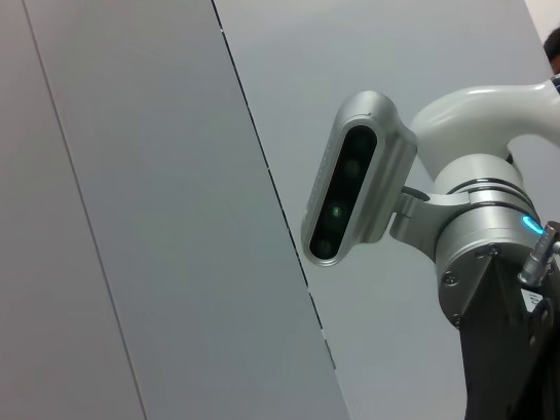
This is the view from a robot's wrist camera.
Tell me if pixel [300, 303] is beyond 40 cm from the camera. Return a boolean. true
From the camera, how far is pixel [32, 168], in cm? Close to 52.4 cm.
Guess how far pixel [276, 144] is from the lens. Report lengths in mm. About 902 mm from the camera.
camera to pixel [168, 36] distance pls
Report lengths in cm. It's roughly 79.4 cm from the lens.
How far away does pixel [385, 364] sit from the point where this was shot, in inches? Approximately 33.7 in.
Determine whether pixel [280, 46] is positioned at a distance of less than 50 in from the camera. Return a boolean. true
